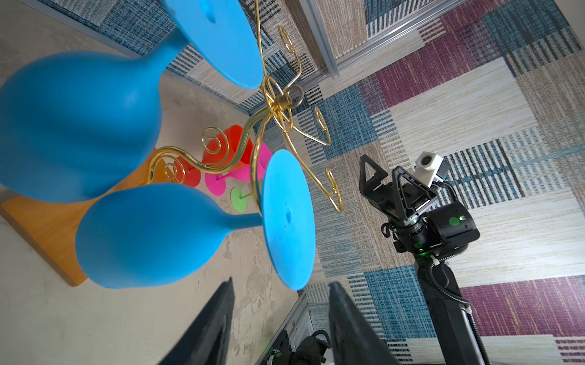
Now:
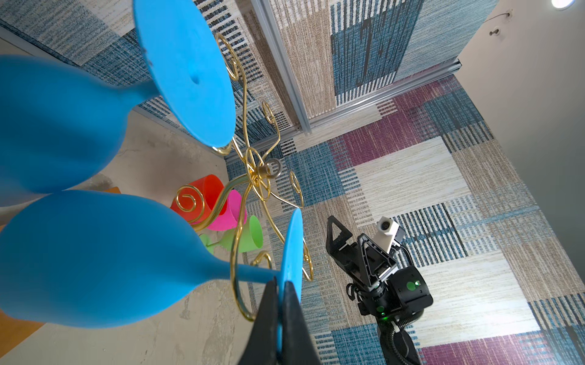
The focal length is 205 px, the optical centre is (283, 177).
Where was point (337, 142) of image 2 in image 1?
[369, 82]
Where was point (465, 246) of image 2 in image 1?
[522, 186]
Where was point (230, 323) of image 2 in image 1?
[268, 264]
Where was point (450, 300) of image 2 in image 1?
[497, 243]
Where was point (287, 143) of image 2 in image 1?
[312, 91]
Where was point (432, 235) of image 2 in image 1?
[481, 177]
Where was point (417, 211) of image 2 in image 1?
[464, 151]
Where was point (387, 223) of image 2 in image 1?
[428, 157]
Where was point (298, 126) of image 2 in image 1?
[324, 70]
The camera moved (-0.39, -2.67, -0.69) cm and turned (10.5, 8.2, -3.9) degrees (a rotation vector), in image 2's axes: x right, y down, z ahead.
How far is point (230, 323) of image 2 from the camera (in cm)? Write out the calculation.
Same point in image 1: (268, 264)
Lens distortion: small, but non-square pixels can throw off triangulation
Depth ≈ 58.6 cm
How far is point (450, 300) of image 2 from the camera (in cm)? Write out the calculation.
Same point in image 1: (497, 243)
Lens distortion: small, but non-square pixels can throw off triangulation
Depth ≈ 62.5 cm
